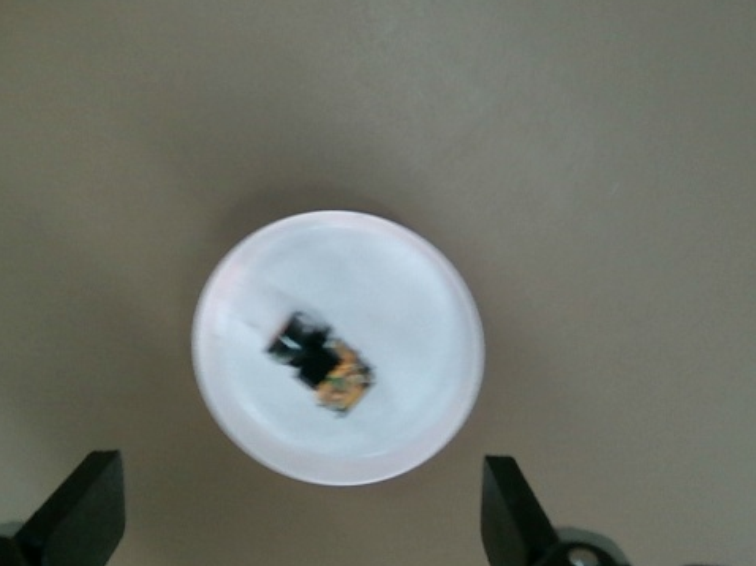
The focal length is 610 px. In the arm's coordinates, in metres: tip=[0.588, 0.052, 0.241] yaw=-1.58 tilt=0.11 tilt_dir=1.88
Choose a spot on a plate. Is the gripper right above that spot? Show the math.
Plate: at (356, 272)
Spot straight below the gripper: (365, 285)
Gap right in the picture: about -0.006 m
Gap up in the picture: about 0.009 m
Picture right, in the arm's axes = (cos(yaw), sin(yaw)) = (cos(-1.58), sin(-1.58)) = (-0.009, -1.000)
Picture up, in the arm's axes = (-sin(yaw), cos(yaw)) = (1.000, -0.009)
Move = gap right * picture right + gap up * picture up = -0.006 * (-0.009, -1.000) + 0.009 * (1.000, -0.009) = (0.009, 0.006) m
New position = tip + move = (0.588, 0.052) + (0.009, 0.006) = (0.597, 0.058) m
Length of the move = sqrt(0.009^2 + 0.006^2) = 0.011 m
Lined up (within 0.02 m)? 0.011 < 0.02, so yes
